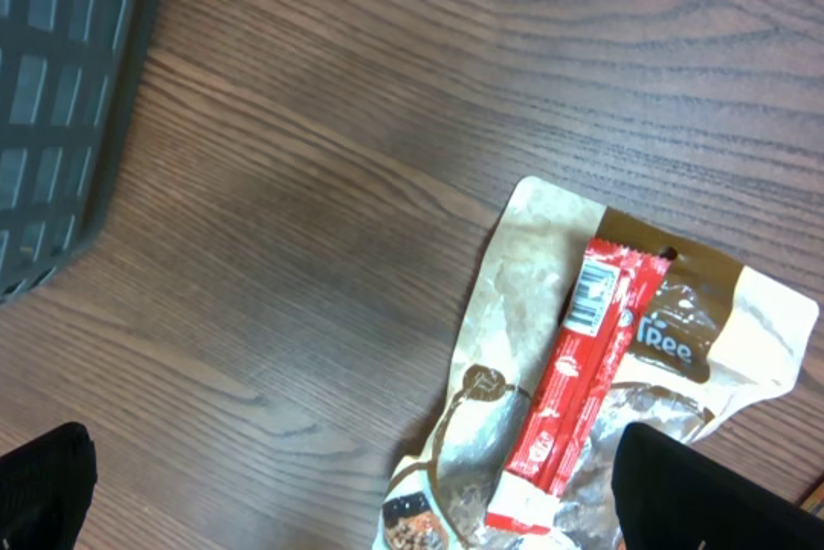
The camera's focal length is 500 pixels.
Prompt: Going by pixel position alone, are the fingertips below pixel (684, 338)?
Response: Yes

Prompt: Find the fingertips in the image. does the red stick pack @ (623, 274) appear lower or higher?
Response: Higher

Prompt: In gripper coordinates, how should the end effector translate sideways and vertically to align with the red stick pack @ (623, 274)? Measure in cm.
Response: 12.2 cm right and 2.2 cm down

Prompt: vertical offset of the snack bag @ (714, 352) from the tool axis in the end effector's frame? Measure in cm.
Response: 6.0 cm down

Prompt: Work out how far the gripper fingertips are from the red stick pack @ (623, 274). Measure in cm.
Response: About 17.5 cm

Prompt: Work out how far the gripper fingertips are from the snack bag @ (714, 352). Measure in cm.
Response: About 21.9 cm

